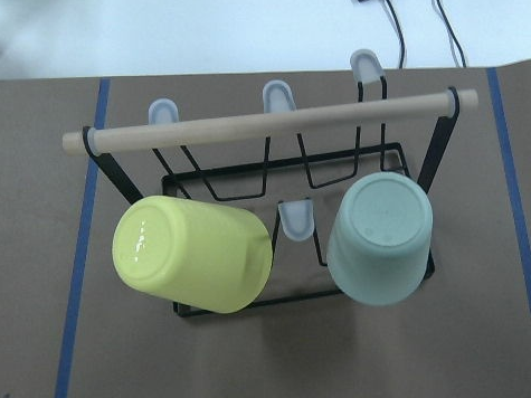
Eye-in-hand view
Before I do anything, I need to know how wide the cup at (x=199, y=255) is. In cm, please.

6.4

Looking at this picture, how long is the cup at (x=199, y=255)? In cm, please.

10.3

